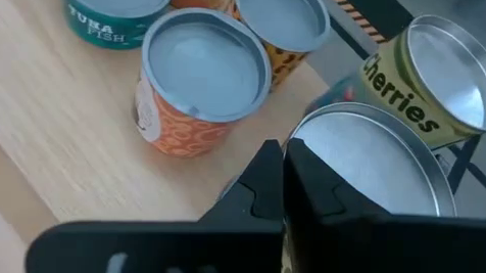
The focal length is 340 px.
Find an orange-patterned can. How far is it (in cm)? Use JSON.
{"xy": [204, 80], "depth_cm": 15.9}
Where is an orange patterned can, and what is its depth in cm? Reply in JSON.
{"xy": [277, 4], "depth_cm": 20.1}
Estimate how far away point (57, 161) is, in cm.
16.9
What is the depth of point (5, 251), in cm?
26.0
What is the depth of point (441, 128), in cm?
16.2
